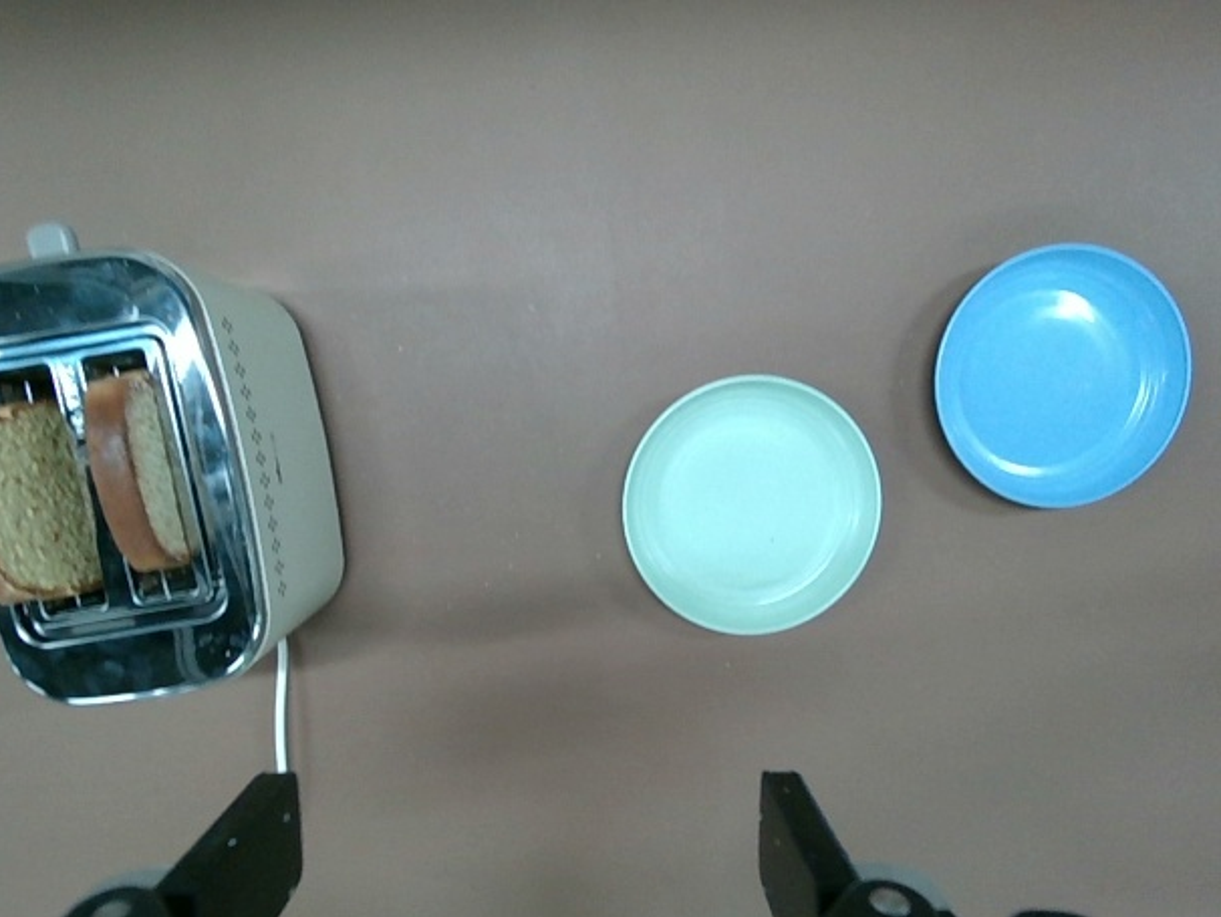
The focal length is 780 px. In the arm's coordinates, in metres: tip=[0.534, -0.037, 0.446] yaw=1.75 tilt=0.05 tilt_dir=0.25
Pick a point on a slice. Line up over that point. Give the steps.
Slice: pixel (9, 492)
Spot straight below the gripper: (568, 492)
Offset right in the picture ≈ -0.285 m
Offset up in the picture ≈ 0.034 m
Picture right, in the arm's axes = (cos(yaw), sin(yaw)) = (cos(1.75), sin(1.75)) = (-0.178, 0.984)
Picture up, in the arm's axes = (-sin(yaw), cos(yaw)) = (-0.984, -0.178)
Move = offset right × picture right + offset up × picture up = -0.285 × (-0.178, 0.984) + 0.034 × (-0.984, -0.178) = (0.017, -0.286) m
Goal = tip + move = (0.534, -0.037) + (0.017, -0.286) = (0.551, -0.323) m
Length of the move = √(0.017² + (-0.286)²) = 0.287 m
Lined up already (within 0.02 m)? 0.287 ≥ 0.02, so no
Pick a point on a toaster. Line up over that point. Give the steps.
Toaster: pixel (49, 323)
Spot straight below the gripper: (568, 492)
Offset right in the picture ≈ -0.272 m
Offset up in the picture ≈ 0.121 m
Picture right, in the arm's axes = (cos(yaw), sin(yaw)) = (cos(1.75), sin(1.75)) = (-0.178, 0.984)
Picture up, in the arm's axes = (-sin(yaw), cos(yaw)) = (-0.984, -0.178)
Move = offset right × picture right + offset up × picture up = -0.272 × (-0.178, 0.984) + 0.121 × (-0.984, -0.178) = (-0.071, -0.289) m
Goal = tip + move = (0.534, -0.037) + (-0.071, -0.289) = (0.463, -0.326) m
Length of the move = √((-0.071)² + (-0.289)²) = 0.298 m
Lined up already (within 0.02 m)? 0.298 ≥ 0.02, so no
